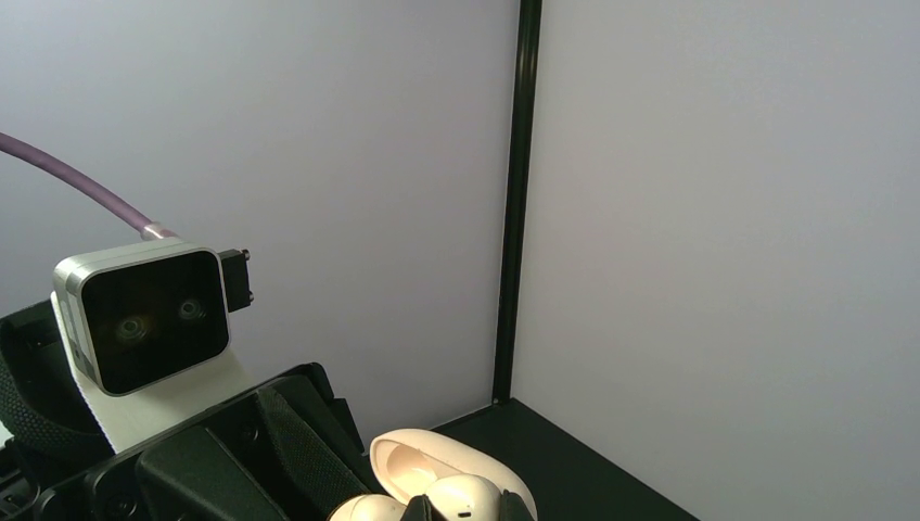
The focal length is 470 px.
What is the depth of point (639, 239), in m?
0.732
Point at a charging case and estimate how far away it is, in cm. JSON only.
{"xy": [417, 456], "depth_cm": 13.5}
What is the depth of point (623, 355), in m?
0.783
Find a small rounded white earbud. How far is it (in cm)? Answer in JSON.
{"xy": [464, 496], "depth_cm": 10.4}
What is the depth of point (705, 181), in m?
0.641
